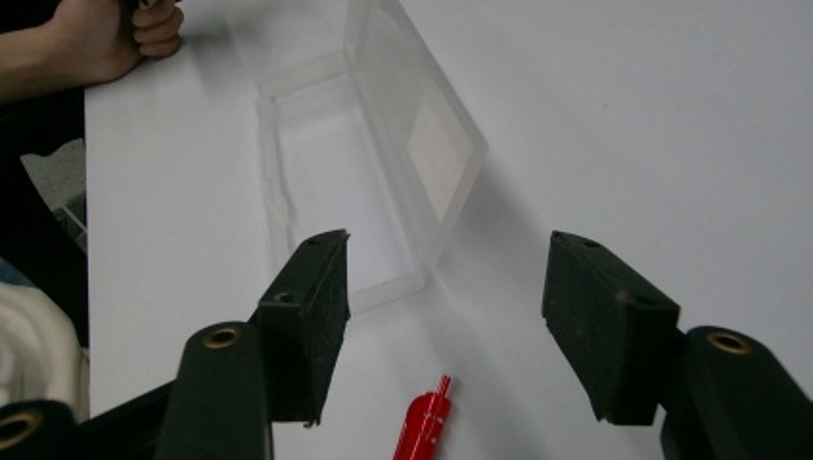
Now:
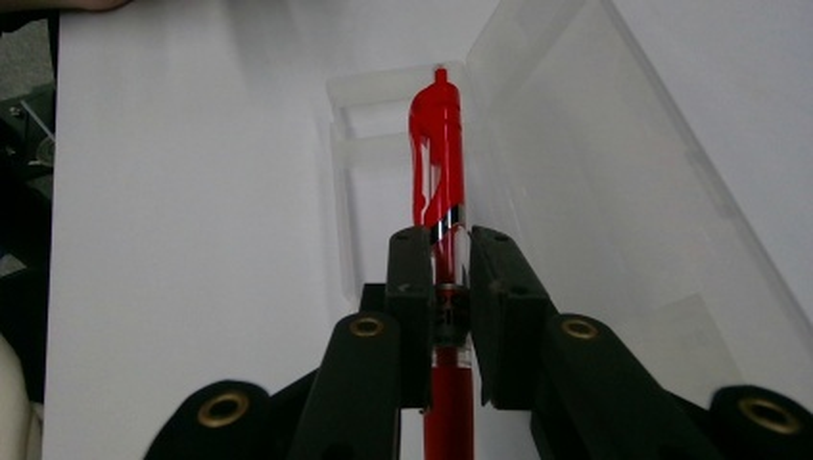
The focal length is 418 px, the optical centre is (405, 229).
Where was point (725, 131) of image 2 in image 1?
[528, 50]
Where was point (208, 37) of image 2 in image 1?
[182, 79]
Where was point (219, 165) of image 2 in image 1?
[194, 146]
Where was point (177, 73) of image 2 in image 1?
[163, 103]
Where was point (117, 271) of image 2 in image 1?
[132, 216]
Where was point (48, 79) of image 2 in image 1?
[81, 190]
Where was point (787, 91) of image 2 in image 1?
[570, 18]
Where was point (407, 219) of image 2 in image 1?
[316, 146]
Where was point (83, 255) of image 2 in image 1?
[110, 213]
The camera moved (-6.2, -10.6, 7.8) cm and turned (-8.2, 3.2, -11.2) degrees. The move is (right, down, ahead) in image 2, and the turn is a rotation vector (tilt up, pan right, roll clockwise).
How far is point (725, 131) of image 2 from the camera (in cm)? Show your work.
Match in image 1: (528, 50)
Lens distortion: small
Without the rotation = (528, 50) rotated by (8.2, -3.2, 11.2) degrees = (551, 6)
Parallax in x = 551 - 725 = -174 px
Pixels from centre = 551 - 405 = 146 px
Depth = (focal length · move right - pixels from centre · move ahead) / parallax = (418 · (-6.2) - 146 · 7.8) / (-174) = (-2591.6 - 1138.8) / (-174) = -3730.4 / (-174) = 21.4 cm
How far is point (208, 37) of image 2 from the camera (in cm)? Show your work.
Match in image 1: (182, 79)
Lens distortion: small
Without the rotation = (182, 79) rotated by (8.2, -3.2, 11.2) degrees = (177, -47)
Parallax in y = -47 - 37 = -84 px
Pixels from centre = -47 - 229 = -276 px
Depth = (focal length · move down - pixels from centre · move ahead) / parallax = (418 · (-10.6) - (-276) · 7.8) / (-84) = (-4430.8 - (-2152.8)) / (-84) = -2278 / (-84) = 27.1 cm
